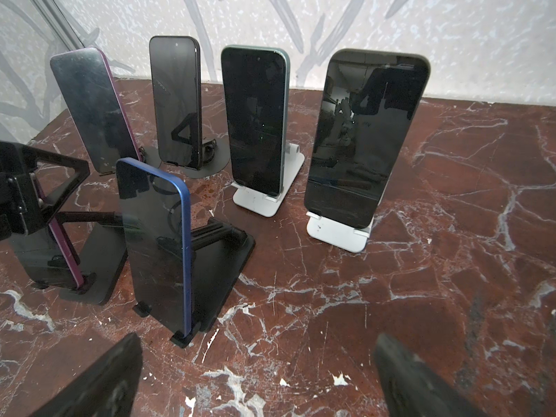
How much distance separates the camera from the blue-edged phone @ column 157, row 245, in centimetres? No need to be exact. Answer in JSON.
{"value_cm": 18}
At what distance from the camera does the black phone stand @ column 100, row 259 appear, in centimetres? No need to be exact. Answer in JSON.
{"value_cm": 29}
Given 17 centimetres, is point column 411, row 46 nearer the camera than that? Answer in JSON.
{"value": false}
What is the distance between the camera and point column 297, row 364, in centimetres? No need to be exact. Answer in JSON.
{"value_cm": 22}
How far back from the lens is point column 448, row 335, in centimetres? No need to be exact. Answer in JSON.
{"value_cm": 23}
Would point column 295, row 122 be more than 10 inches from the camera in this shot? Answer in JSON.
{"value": true}
